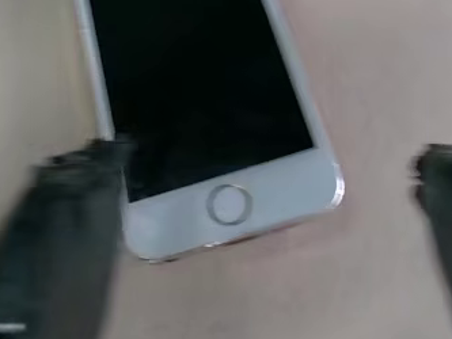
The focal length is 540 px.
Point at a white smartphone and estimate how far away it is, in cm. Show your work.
Pixel: (215, 170)
Edges: (93, 84), (286, 32)
Size in pixels = sqrt((286 - 93)^2 + (84 - 32)^2) = 200 px
True size: about 5.8 cm
Depth = focal length * true size / size in pixels = 540 * 5.8 / 200 = 15.7 cm
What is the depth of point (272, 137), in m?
0.146
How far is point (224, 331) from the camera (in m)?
0.139
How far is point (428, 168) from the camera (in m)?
0.098
